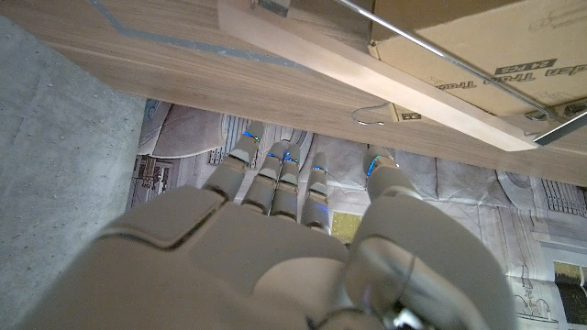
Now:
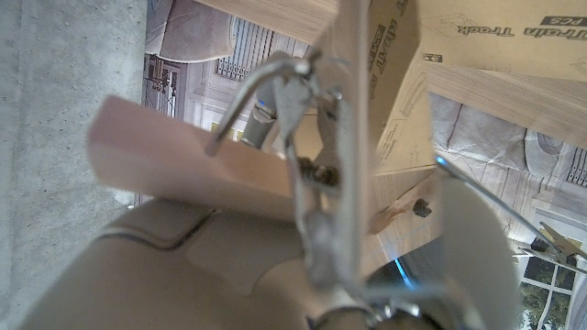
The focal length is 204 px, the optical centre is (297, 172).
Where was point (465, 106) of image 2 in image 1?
[439, 159]
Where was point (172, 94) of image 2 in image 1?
[163, 189]
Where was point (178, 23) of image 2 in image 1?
[173, 125]
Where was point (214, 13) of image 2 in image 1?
[207, 114]
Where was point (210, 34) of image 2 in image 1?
[203, 131]
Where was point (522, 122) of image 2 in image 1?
[489, 164]
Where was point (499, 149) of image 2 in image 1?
[482, 191]
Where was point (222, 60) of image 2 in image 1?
[214, 151]
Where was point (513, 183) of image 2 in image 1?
[508, 220]
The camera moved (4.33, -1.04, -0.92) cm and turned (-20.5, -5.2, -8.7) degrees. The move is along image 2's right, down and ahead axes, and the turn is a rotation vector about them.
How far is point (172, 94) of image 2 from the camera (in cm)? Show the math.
Match in image 1: (163, 189)
Lens distortion: small, but non-square pixels can throw off triangulation
Depth ~ 56.1 cm
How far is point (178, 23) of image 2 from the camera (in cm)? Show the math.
Match in image 1: (173, 125)
Lens distortion: small, but non-square pixels can throw off triangulation
Depth ~ 51.4 cm
